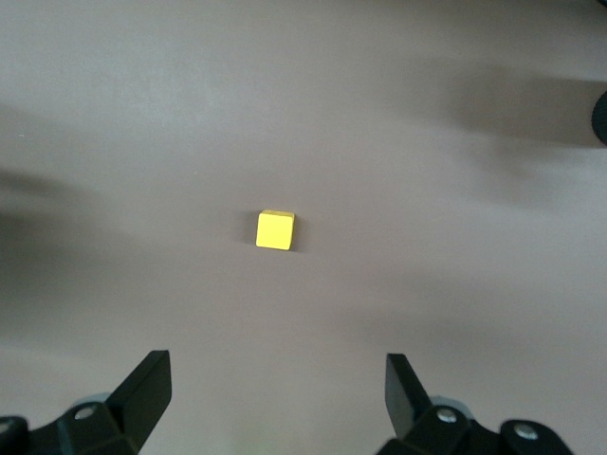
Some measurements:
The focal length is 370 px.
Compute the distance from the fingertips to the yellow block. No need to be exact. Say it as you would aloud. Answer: thirty-eight centimetres
